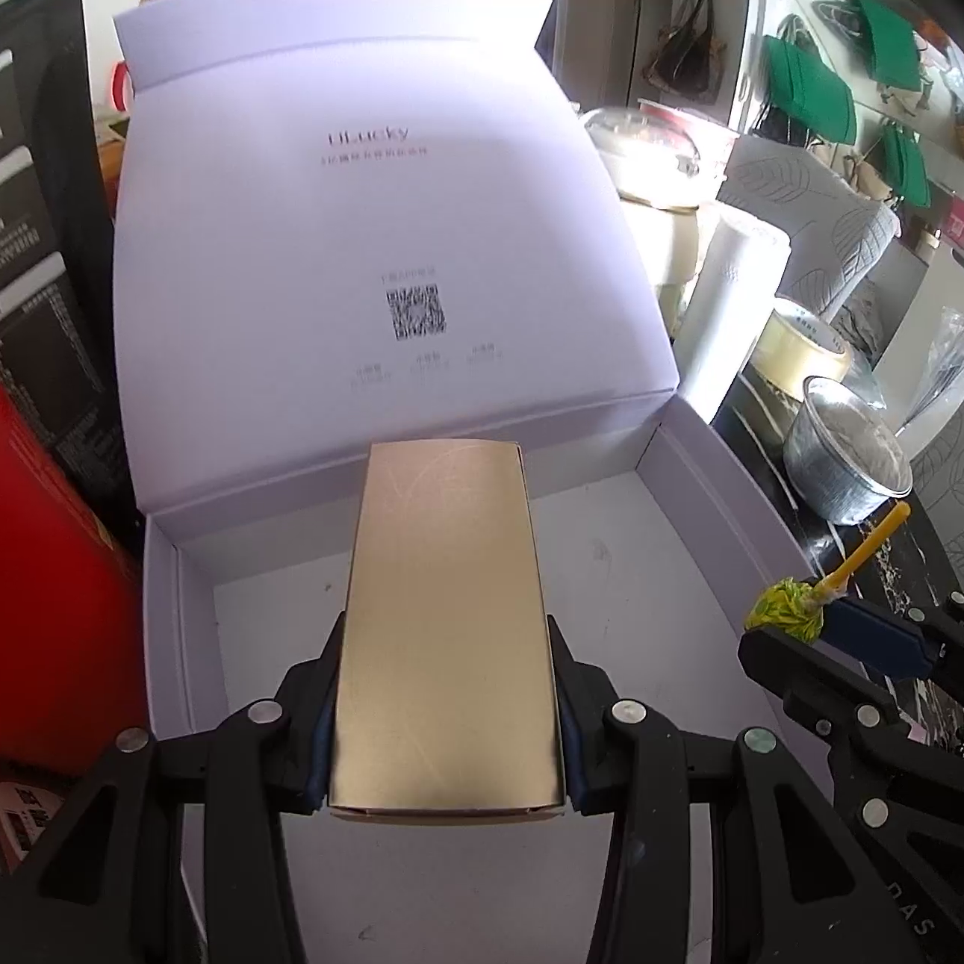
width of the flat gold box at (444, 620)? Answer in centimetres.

4.3 cm.

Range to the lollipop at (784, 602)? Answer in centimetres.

10.4 cm.

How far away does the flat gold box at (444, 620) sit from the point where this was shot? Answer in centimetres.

9.4 cm.

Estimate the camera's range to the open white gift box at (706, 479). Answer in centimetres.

17.5 cm.

